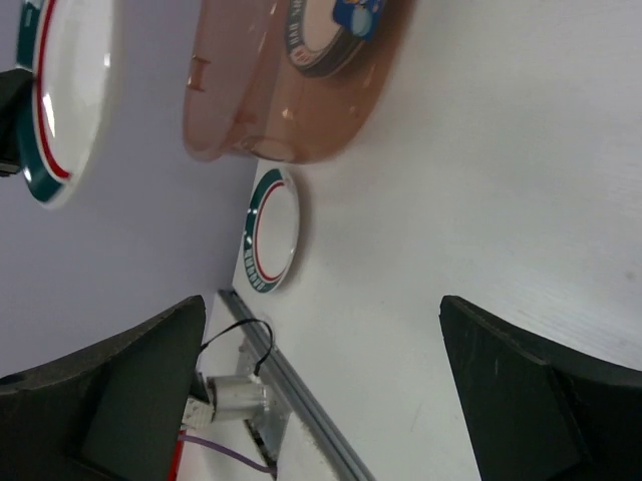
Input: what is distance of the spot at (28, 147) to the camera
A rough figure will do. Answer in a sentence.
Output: The estimated depth of the spot at (28, 147) from the camera is 32 centimetres.
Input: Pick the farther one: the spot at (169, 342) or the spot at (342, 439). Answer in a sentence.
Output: Between the spot at (169, 342) and the spot at (342, 439), the more distant from the lens is the spot at (342, 439).
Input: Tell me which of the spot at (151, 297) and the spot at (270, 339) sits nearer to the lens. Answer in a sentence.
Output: Looking at the spot at (151, 297) and the spot at (270, 339), what sits nearer the lens is the spot at (270, 339).
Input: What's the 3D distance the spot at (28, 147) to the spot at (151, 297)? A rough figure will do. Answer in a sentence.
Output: distance from the spot at (28, 147) to the spot at (151, 297) is roughly 52 centimetres
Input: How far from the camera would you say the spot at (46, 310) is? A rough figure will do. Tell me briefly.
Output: The spot at (46, 310) sits 70 centimetres from the camera.
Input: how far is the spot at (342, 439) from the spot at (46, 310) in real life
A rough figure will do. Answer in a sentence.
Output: The direct distance between the spot at (46, 310) and the spot at (342, 439) works out to 60 centimetres.
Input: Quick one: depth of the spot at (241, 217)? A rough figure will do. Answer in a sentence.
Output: The image puts the spot at (241, 217) at a depth of 82 centimetres.
